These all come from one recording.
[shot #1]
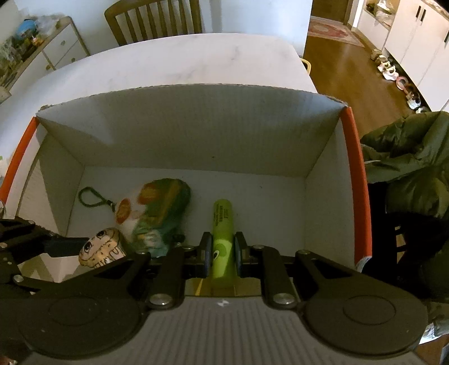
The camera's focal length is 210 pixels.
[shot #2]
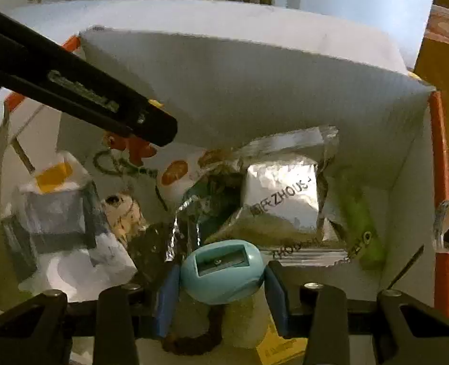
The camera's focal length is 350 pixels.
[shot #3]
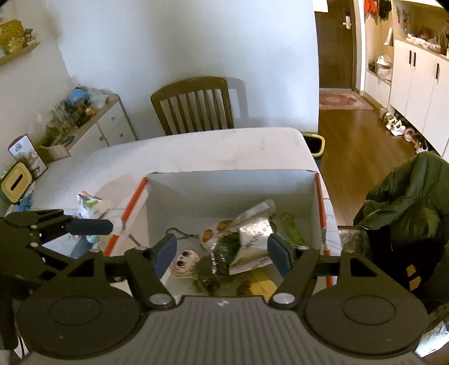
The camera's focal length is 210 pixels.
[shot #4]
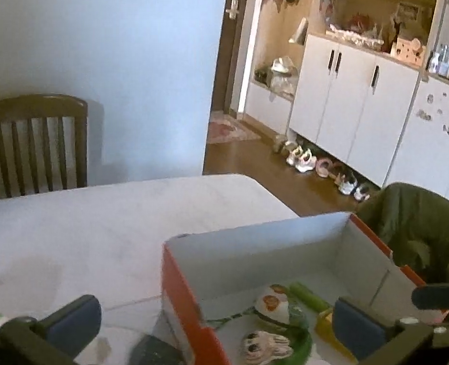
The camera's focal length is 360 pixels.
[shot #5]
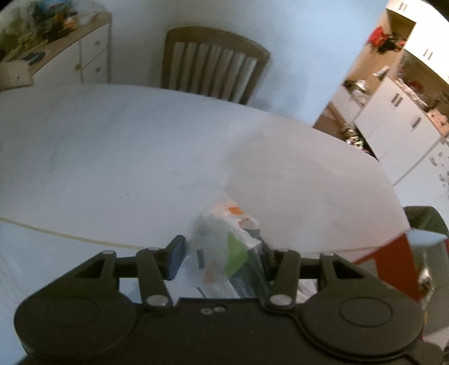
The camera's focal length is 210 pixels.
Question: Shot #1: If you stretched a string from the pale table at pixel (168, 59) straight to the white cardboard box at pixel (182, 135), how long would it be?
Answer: 23.7cm.

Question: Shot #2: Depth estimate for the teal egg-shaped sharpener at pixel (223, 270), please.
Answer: 12.3cm.

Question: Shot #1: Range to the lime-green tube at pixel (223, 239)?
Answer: 13.0cm.

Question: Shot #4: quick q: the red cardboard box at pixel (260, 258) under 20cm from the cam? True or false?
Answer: False.

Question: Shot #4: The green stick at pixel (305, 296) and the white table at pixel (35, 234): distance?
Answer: 41.9cm.

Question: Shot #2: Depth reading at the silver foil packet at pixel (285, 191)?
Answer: 20.2cm.

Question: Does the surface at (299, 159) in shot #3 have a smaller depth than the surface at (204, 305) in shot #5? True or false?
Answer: False.

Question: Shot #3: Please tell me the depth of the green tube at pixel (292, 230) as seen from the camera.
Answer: 31.4cm.

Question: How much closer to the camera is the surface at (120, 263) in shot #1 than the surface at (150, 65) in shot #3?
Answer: 97.3cm.

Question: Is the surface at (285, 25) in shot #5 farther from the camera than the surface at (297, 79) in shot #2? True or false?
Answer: True.

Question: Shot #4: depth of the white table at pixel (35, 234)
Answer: 50.5cm.

